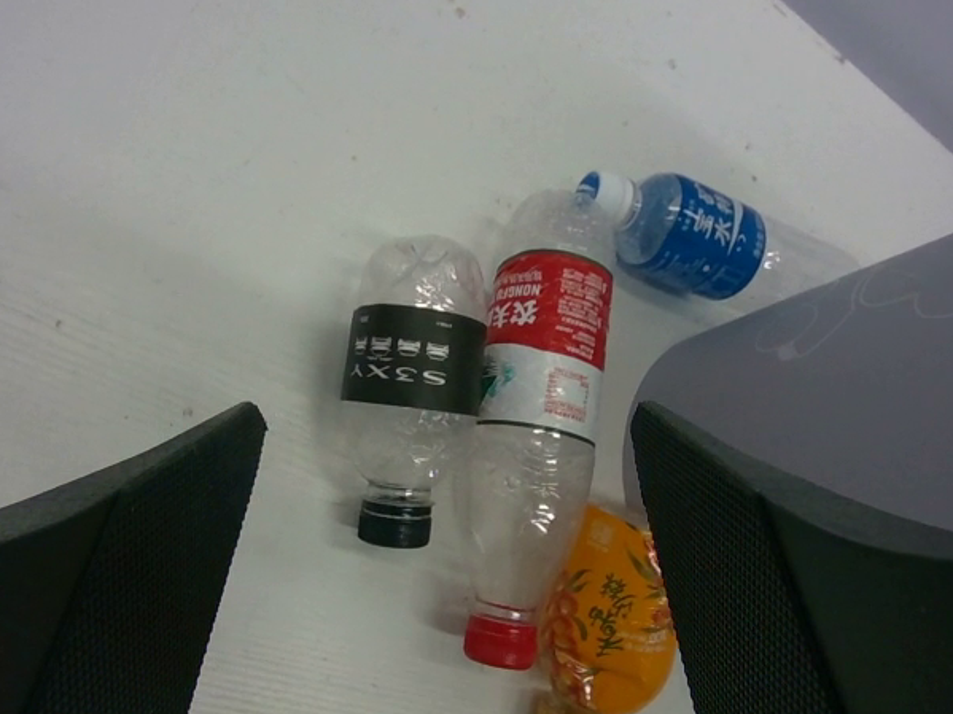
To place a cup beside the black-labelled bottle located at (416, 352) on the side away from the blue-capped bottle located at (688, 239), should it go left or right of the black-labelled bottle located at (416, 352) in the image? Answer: Left
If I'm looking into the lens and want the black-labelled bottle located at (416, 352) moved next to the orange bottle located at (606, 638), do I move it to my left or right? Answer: Left
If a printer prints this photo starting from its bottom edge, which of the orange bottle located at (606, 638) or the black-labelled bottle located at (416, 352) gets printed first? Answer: The orange bottle
